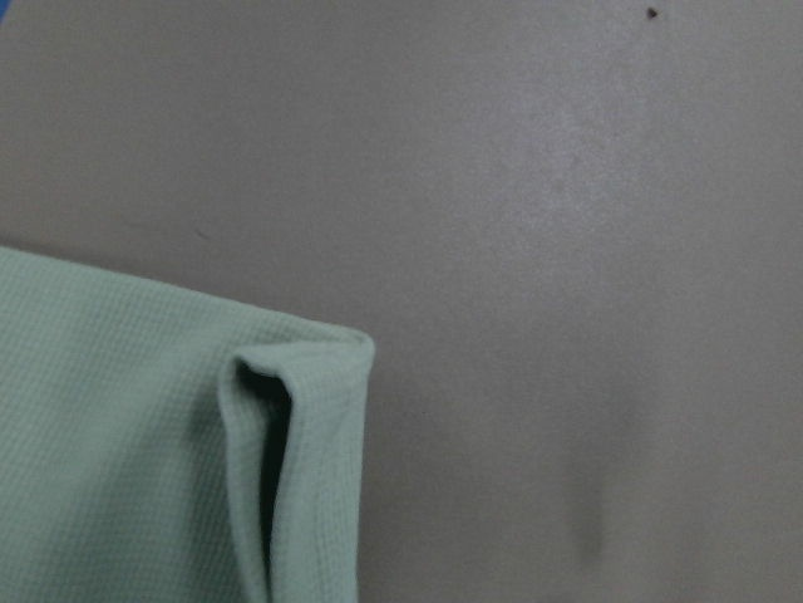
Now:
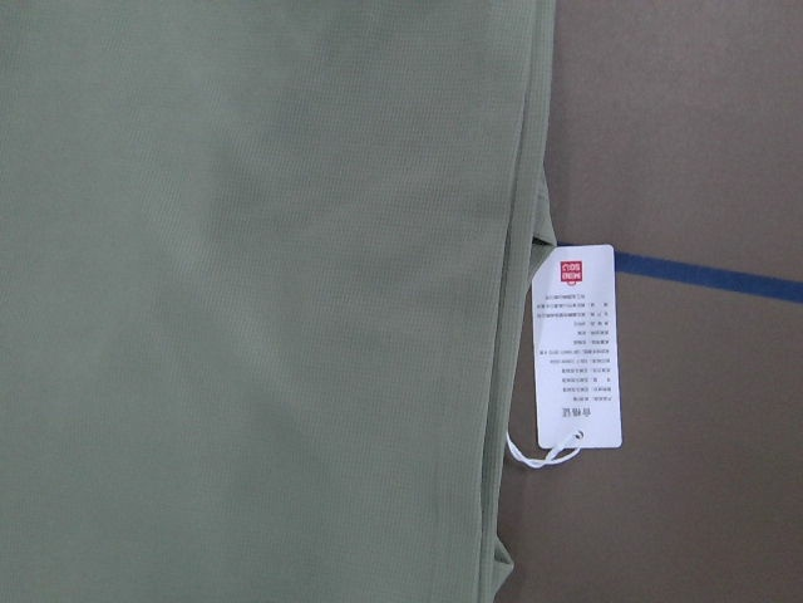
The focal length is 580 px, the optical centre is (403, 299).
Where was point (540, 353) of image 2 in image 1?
out of view
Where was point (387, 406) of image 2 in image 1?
out of view
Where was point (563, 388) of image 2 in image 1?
out of view
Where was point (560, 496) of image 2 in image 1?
out of view
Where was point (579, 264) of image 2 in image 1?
out of view
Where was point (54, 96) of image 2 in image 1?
out of view
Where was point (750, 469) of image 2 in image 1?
out of view
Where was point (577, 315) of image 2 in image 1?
out of view
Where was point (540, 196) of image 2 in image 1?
out of view
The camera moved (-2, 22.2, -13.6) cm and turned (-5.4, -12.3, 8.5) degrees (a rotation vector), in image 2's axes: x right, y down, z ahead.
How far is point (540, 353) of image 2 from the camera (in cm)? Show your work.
Match in image 1: out of view, so can't triangulate
Depth by eye: about 29.2 cm
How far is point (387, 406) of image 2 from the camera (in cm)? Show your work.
Match in image 1: out of view, so can't triangulate
Depth by eye: about 29.2 cm
